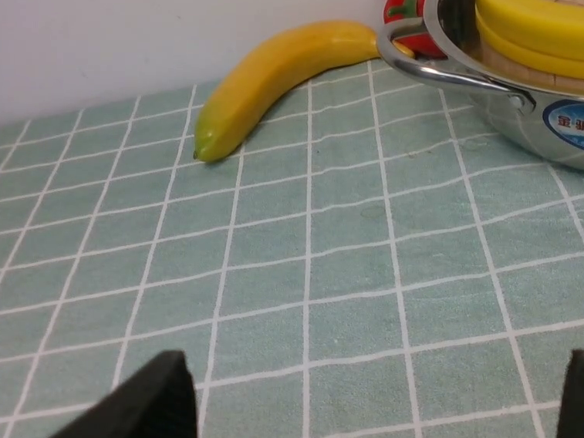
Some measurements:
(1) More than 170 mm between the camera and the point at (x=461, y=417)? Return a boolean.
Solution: true
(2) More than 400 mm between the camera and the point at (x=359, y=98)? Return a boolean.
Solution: true
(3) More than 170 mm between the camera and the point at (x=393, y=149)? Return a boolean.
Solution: true
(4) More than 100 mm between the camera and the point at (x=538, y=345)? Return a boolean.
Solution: true
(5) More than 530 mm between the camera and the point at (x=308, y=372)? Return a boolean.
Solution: false
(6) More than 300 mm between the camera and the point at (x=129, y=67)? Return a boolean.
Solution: true
